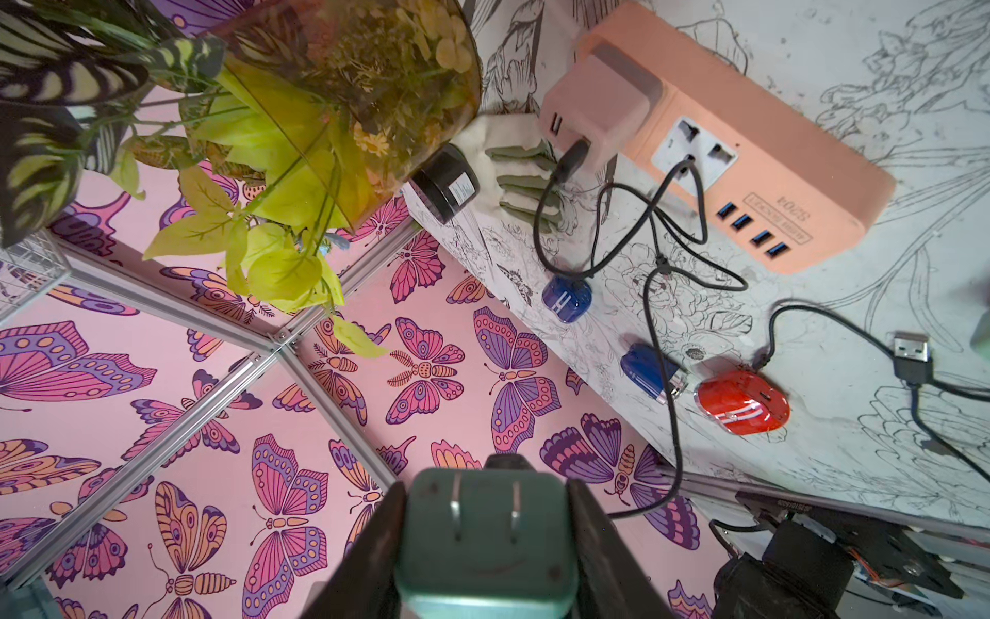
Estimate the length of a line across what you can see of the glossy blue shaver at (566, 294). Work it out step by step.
Physical size ≈ 5.5 cm
Edge pixels: (551, 279), (585, 313)
Size in the image = √((585 - 551)² + (313 - 279)²) = 48 px
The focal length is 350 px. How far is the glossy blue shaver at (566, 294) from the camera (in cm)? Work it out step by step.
Depth = focal length · physical size / size in the image = 350 · 5.5 / 48 = 40.1 cm
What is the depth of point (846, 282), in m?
0.199
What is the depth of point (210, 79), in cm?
19.4
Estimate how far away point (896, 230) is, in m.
0.166
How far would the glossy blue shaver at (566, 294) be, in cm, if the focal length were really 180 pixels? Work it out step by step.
Depth = focal length · physical size / size in the image = 180 · 5.5 / 48 = 20.6 cm
